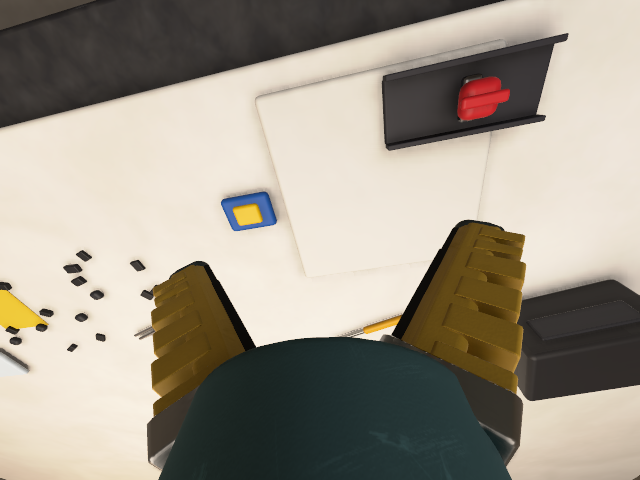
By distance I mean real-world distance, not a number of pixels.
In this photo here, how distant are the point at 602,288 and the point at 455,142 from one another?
19.93 inches

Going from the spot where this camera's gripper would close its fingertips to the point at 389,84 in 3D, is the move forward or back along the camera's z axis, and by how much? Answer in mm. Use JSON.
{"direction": "forward", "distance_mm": 212}

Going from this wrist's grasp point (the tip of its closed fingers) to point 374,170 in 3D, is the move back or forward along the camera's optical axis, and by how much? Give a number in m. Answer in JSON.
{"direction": "forward", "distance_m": 0.285}

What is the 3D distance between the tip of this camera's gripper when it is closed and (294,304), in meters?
0.511

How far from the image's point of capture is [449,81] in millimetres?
327

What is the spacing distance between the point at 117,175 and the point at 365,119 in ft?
1.478

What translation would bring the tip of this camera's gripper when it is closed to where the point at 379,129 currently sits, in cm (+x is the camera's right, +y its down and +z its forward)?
(8.9, -18.7, 25.2)

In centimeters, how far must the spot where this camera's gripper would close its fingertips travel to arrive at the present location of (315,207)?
33.1

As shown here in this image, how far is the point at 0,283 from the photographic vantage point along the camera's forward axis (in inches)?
22.49

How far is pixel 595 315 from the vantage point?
483 mm

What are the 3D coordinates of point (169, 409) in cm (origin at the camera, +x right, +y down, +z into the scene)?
(-3.4, 3.9, 5.4)

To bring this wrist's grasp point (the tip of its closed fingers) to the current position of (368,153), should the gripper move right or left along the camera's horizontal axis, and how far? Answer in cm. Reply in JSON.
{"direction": "right", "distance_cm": 7.6}

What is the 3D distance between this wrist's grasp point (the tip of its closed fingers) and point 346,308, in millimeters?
518

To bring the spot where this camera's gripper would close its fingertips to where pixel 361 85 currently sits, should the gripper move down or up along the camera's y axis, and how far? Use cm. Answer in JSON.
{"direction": "up", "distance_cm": 23.7}

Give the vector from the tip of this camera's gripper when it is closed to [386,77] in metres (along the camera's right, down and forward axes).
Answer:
(0.084, -0.229, 0.194)

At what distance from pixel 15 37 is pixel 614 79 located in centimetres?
89.4

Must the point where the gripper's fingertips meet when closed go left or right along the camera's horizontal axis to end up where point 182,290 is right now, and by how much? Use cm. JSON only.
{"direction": "left", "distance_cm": 6.0}

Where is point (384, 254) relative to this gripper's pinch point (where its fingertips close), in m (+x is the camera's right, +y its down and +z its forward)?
(0.131, 0.017, 0.375)

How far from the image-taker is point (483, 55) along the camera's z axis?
11.72 inches

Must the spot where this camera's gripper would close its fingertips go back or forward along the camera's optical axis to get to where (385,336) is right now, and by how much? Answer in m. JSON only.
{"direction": "back", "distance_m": 0.058}
